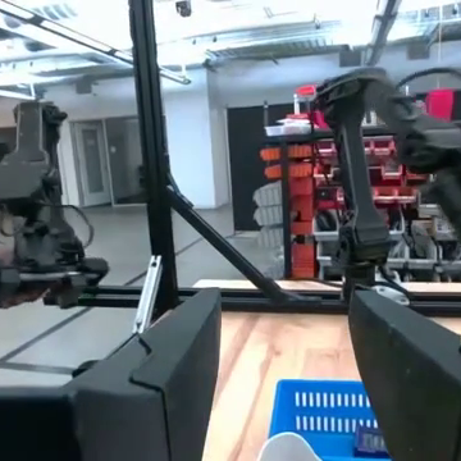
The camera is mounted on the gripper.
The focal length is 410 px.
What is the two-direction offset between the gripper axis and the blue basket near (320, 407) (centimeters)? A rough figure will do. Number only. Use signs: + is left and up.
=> [-7, -25]
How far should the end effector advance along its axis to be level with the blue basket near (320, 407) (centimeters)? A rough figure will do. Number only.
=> 23
